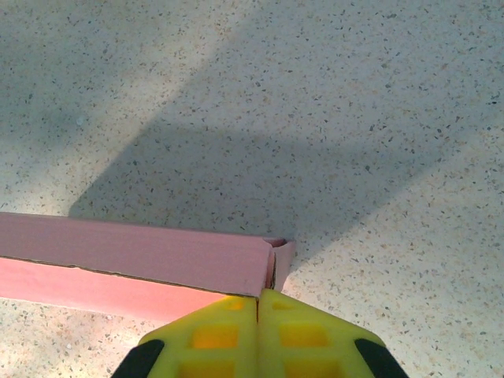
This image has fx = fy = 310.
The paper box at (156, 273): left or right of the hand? left
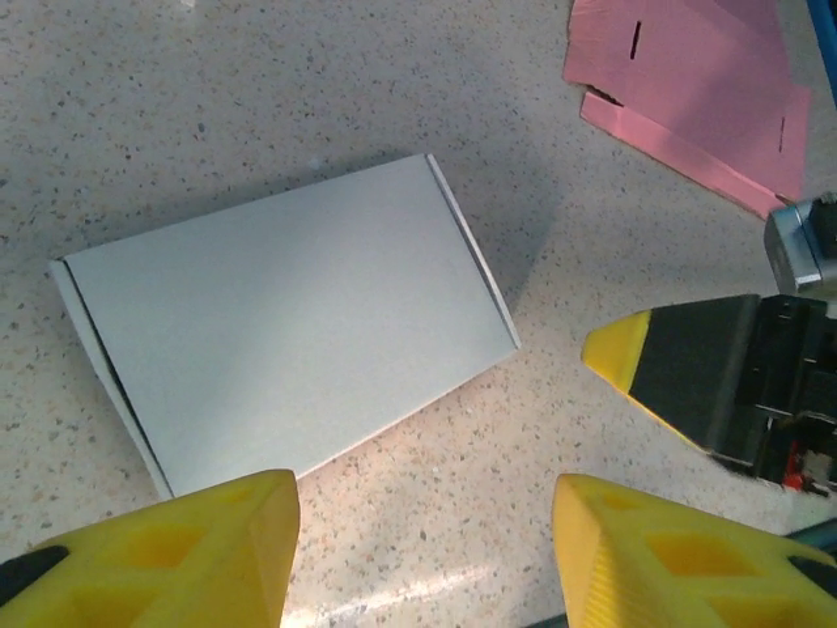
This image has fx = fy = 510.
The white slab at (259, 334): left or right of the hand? left
